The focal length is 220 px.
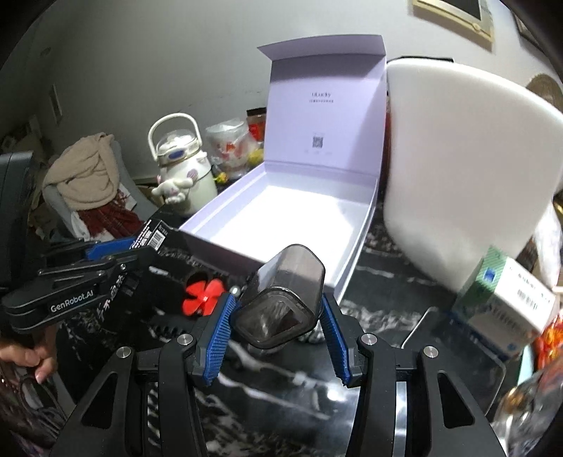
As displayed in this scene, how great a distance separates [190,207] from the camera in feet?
1.224

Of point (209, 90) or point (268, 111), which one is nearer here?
point (268, 111)

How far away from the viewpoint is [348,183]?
339 millimetres

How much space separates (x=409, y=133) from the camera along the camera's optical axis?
18.9 centimetres

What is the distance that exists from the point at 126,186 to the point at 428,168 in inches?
41.25

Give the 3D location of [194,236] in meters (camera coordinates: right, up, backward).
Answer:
(-0.106, 0.005, -0.262)

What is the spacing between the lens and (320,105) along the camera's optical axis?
0.299 meters

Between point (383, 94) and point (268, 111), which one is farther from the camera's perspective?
point (268, 111)

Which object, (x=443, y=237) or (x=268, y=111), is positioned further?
(x=268, y=111)

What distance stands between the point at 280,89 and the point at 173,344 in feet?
1.329

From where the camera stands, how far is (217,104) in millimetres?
593

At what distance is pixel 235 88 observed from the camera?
53.2 cm

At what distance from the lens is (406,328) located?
7.13 inches

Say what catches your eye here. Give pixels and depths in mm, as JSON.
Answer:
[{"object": "cap", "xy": [285, 302], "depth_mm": 94}]

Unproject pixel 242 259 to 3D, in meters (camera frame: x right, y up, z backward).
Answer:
(-0.037, -0.021, -0.231)

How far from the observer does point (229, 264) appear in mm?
257

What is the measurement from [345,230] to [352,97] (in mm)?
207

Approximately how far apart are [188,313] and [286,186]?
0.295 m
